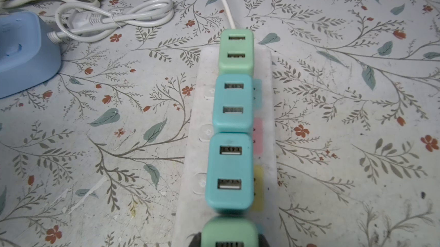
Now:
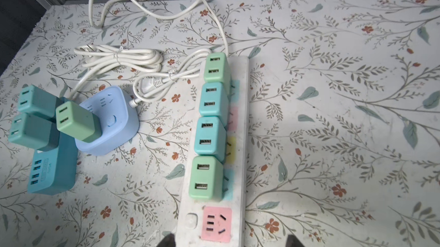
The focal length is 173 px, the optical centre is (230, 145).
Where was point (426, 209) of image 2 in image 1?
[387, 145]
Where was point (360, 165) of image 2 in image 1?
[322, 105]
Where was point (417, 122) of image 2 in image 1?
[374, 67]
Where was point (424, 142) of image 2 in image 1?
[381, 84]
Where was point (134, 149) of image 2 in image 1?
[49, 92]
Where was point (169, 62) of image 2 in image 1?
[112, 2]
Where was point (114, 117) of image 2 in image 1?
[19, 46]
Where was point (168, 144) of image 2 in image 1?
[98, 86]
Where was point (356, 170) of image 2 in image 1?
[319, 110]
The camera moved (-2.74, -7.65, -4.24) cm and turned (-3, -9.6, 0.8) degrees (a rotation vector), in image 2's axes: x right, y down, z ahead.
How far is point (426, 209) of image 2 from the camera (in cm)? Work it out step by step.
Same point in image 1: (387, 145)
Lens distortion: small
With the camera's turn undone = (387, 145) rotated by (3, 9.6, -0.8) degrees = (450, 132)
Disparity in y = 132 - 209 = -77 px
Pixels from centre = 132 - 145 = -13 px
Depth = (focal length * move down - pixels from centre * move ahead) / disparity = (173 * (-7.65) - (-13) * (-4.24)) / (-77) = (-1323.45 - 55.12) / (-77) = -1378.57 / (-77) = 17.9 cm
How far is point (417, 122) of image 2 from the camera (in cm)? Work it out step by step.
Same point in image 1: (374, 67)
Lens distortion: small
With the camera's turn undone = (374, 67) rotated by (3, 9.6, -0.8) degrees = (436, 37)
Disparity in y = 37 - 122 = -85 px
Pixels from centre = 37 - 145 = -108 px
Depth = (focal length * move down - pixels from centre * move ahead) / disparity = (173 * (-7.65) - (-108) * (-4.24)) / (-85) = (-1323.45 - 457.92) / (-85) = -1781.37 / (-85) = 21.0 cm
